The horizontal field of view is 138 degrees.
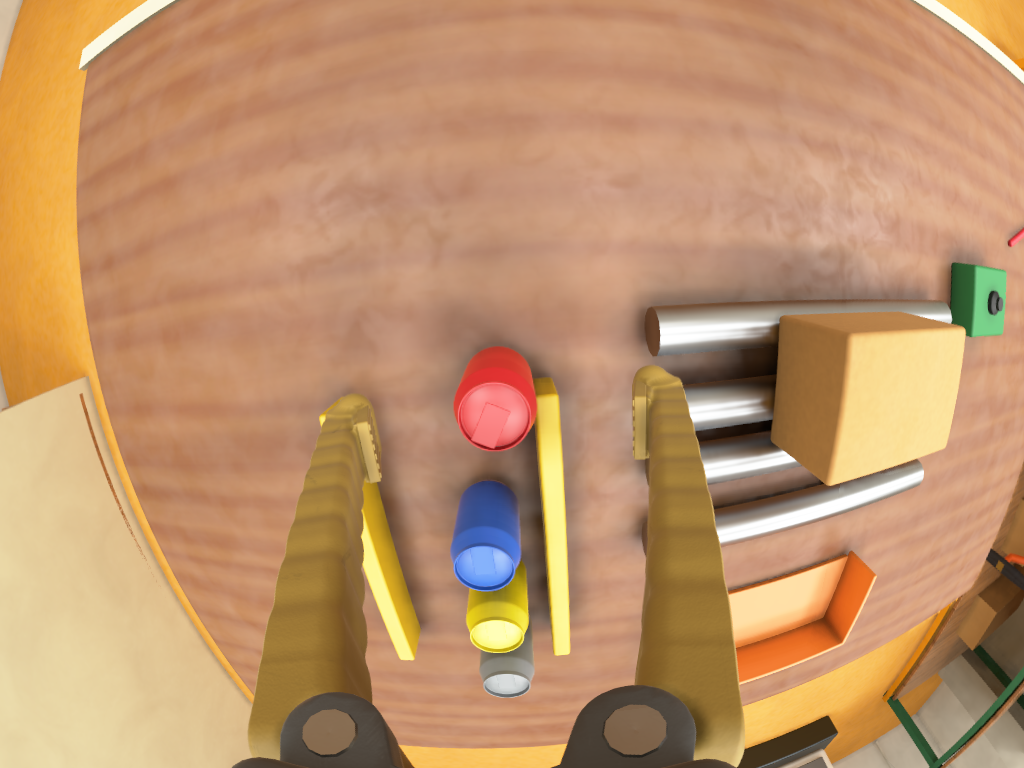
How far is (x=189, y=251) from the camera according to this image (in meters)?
0.280

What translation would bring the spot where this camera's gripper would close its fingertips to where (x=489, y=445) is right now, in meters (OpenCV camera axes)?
(-0.008, 0.018, -0.001)

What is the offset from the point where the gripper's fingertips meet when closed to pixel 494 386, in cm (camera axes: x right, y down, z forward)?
(-0.5, -1.5, -0.9)

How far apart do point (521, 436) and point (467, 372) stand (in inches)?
2.04

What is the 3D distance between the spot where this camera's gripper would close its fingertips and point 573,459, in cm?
12.0

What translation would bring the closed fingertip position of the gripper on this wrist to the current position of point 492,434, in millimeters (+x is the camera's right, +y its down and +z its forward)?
(-6, 11, -2)

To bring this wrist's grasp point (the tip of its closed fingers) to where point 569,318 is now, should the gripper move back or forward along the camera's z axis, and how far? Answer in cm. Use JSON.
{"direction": "forward", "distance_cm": 6.8}

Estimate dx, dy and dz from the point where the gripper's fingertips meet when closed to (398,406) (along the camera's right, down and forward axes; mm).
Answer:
(-83, 1, 86)

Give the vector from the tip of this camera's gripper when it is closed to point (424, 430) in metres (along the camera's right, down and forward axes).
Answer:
(-0.063, 0.020, 0.091)

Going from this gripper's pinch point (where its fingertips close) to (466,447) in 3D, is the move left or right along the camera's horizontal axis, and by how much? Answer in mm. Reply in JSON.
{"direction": "left", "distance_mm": 31}

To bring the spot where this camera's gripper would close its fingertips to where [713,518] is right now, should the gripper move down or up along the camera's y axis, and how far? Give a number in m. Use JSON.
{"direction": "down", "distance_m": 0.018}

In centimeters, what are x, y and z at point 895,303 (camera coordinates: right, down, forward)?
(34.6, -7.3, 26.7)

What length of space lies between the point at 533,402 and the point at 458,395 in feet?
0.137

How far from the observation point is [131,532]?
132.3cm

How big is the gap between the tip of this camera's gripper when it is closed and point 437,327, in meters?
0.102

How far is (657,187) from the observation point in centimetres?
27.4

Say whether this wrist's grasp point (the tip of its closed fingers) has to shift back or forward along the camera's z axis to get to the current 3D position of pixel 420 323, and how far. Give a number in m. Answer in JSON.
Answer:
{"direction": "forward", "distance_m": 0.068}

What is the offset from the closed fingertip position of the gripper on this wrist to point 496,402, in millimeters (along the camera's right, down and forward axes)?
(-4, -7, -6)

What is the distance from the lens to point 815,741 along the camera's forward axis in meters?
1.802

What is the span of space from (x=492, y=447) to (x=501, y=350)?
7.5cm
